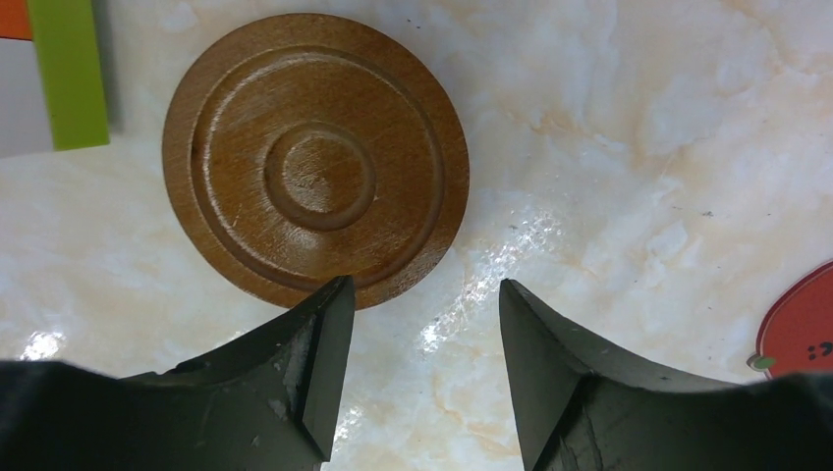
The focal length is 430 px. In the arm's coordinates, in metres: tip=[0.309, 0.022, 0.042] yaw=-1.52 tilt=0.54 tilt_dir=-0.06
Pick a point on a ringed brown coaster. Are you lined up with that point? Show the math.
Ringed brown coaster: at (316, 156)
Going straight down, the gripper lands at: (419, 264)
Gap right in the picture ≈ -0.038 m
Gap up in the picture ≈ 0.043 m
Picture right, in the arm's axes = (cos(yaw), sin(yaw)) = (cos(-1.52), sin(-1.52)) = (0.051, -0.999)
Picture up, in the arm's axes = (-sin(yaw), cos(yaw)) = (0.999, 0.051)
Move = gap right × picture right + gap up × picture up = -0.038 × (0.051, -0.999) + 0.043 × (0.999, 0.051) = (0.041, 0.040) m
Target = tip + move = (0.309, 0.022) + (0.041, 0.040) = (0.350, 0.062) m
Distance to move = √(0.041² + 0.040²) = 0.057 m
Lined up (within 0.02 m)? 0.057 ≥ 0.02, so no
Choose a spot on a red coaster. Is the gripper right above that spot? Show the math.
Red coaster: at (797, 328)
Going straight down, the gripper lands at: (419, 264)
Gap right in the picture ≈ 0.176 m
Gap up in the picture ≈ -0.037 m
Picture right, in the arm's axes = (cos(yaw), sin(yaw)) = (cos(-1.52), sin(-1.52)) = (0.051, -0.999)
Picture up, in the arm's axes = (-sin(yaw), cos(yaw)) = (0.999, 0.051)
Move = gap right × picture right + gap up × picture up = 0.176 × (0.051, -0.999) + (-0.037) × (0.999, 0.051) = (-0.028, -0.178) m
Target = tip + move = (0.309, 0.022) + (-0.028, -0.178) = (0.281, -0.156) m
Distance to move = √((-0.028)² + (-0.178)²) = 0.180 m
Lined up (within 0.02 m)? 0.180 ≥ 0.02, so no
